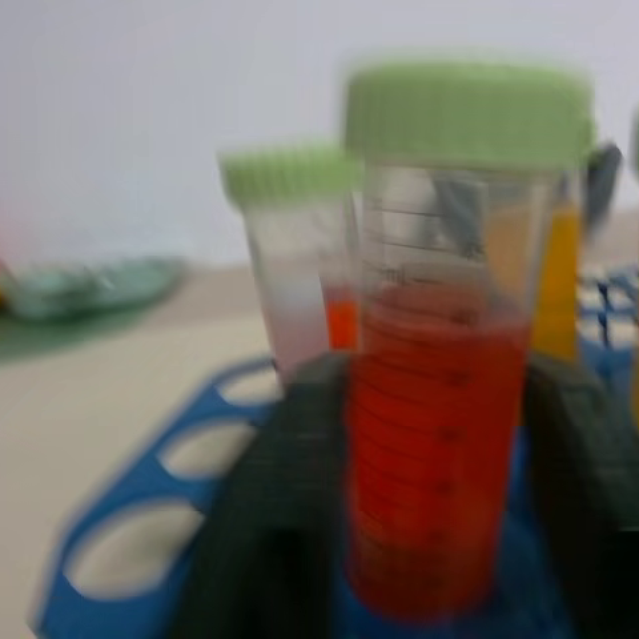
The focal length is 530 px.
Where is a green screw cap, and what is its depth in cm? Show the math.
Pixel: (425, 113)
Edge pixels: (467, 167), (472, 63)
Span in pixels = √((472 - 467)² + (167 - 63)²) = 104 px
Real span ≈ 1.3 cm
Depth = focal length × real span / span in pixels = 530 × 1.3 / 104 = 6.6 cm
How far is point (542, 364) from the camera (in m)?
0.096
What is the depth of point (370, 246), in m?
0.083
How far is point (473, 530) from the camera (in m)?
0.095
